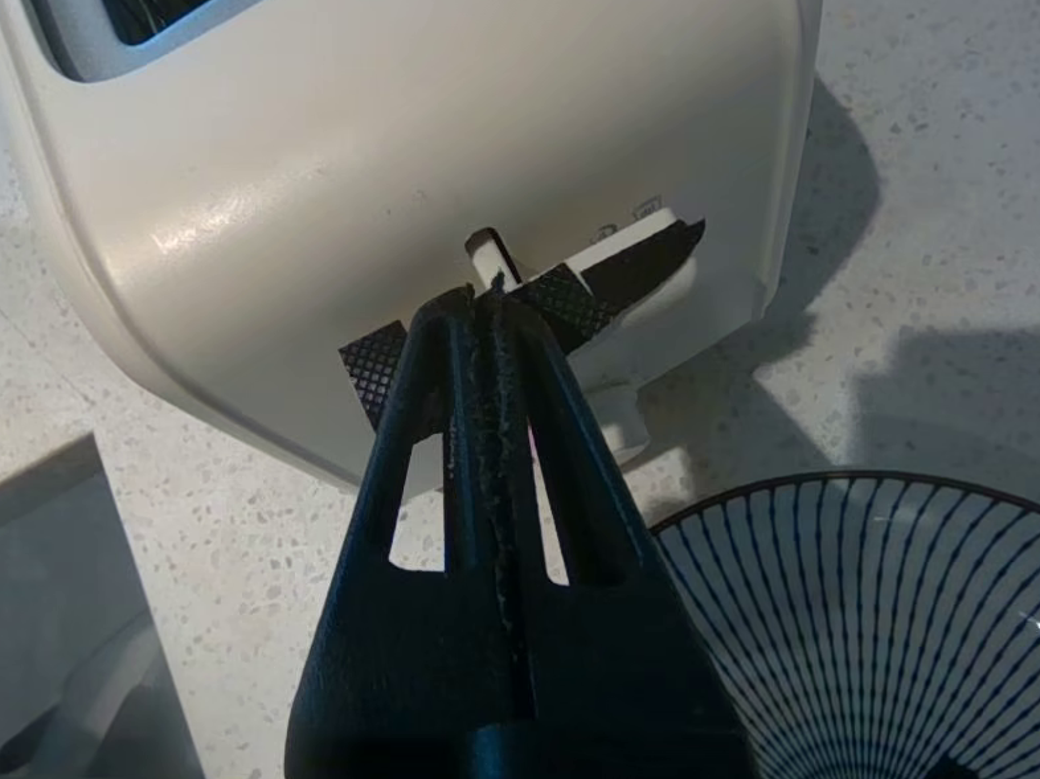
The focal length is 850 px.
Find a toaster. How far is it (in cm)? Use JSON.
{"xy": [375, 94], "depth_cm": 11.9}
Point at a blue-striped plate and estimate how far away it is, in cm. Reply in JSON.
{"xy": [975, 663], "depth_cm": 21.3}
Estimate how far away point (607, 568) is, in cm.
8.3
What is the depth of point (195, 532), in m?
0.293
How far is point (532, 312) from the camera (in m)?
0.116
